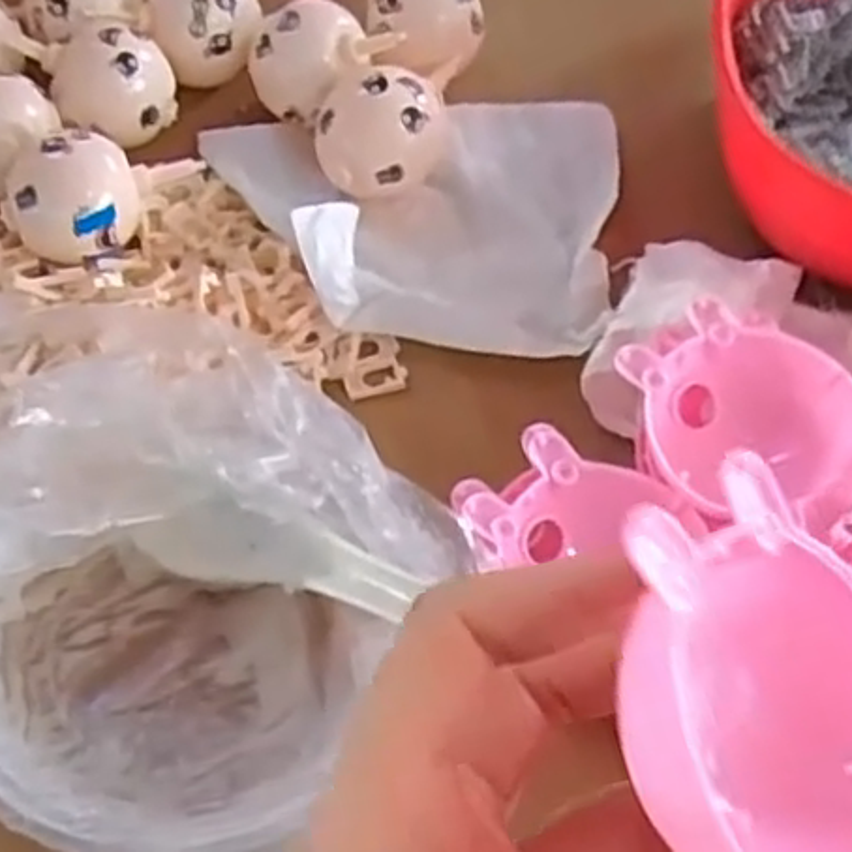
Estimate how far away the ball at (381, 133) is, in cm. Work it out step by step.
Edges: (313, 131), (450, 131)
Real size ≈ 5.2 cm
Size in the image = 450 − 313 = 137 px
Focal length ≈ 1150 px
Depth = focal length × real size ÷ size in the image = 1150 × 5.2 ÷ 137 = 43.6 cm
